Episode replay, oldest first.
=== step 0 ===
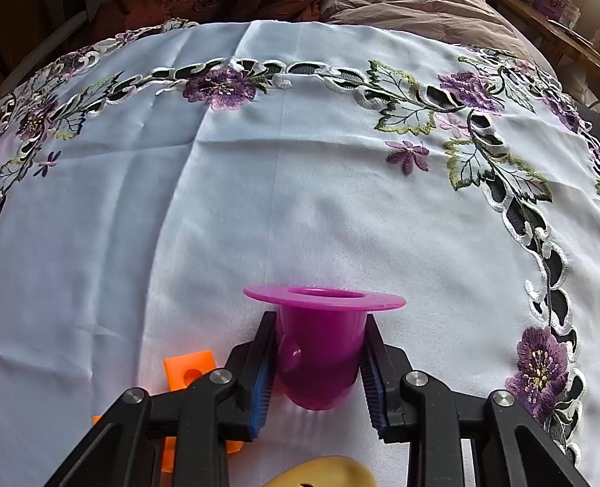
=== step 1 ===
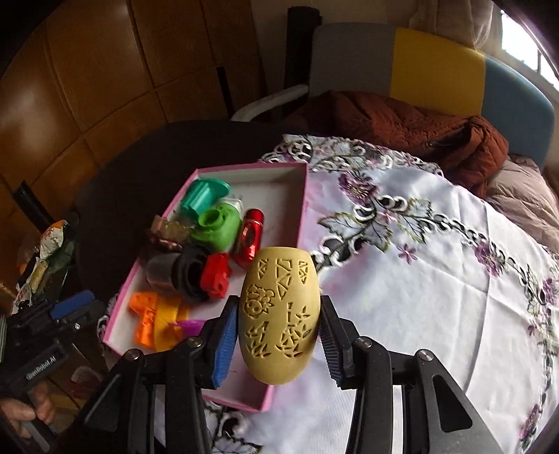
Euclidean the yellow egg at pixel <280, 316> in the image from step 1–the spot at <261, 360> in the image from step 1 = 2.4 cm
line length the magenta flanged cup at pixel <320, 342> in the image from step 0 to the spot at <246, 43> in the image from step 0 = 26.2 cm
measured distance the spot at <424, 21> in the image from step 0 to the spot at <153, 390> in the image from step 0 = 48.6 cm
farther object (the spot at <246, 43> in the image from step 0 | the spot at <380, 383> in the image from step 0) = the spot at <246, 43> in the image from step 0
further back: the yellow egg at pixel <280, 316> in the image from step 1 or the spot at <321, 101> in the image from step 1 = the spot at <321, 101> in the image from step 1
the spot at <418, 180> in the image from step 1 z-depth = 29.1 cm
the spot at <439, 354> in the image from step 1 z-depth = 14.6 cm
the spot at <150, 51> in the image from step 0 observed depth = 23.1 cm
